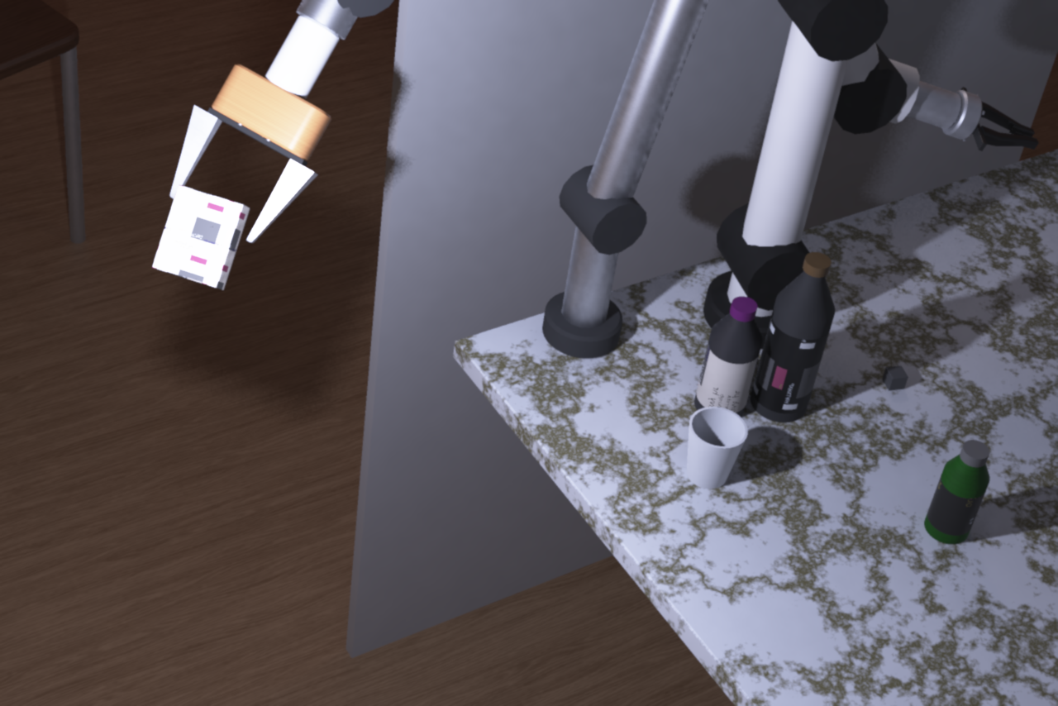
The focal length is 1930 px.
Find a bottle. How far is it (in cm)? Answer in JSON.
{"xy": [794, 344], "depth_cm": 223.6}
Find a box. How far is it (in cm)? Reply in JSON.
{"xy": [201, 237], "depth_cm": 196.7}
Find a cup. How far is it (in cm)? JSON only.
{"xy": [713, 446], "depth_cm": 216.4}
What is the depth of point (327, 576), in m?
3.089
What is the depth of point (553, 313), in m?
2.364
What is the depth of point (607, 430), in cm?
227.3
